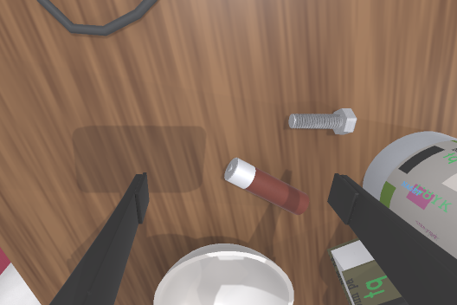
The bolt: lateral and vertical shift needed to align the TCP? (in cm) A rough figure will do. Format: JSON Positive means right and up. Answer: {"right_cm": 5, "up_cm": 2}
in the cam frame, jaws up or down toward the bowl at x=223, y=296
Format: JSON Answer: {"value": "down"}
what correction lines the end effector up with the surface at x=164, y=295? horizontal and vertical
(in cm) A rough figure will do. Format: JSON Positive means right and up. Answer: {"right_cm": -4, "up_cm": -9}
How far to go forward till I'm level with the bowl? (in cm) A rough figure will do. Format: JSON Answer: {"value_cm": 3}
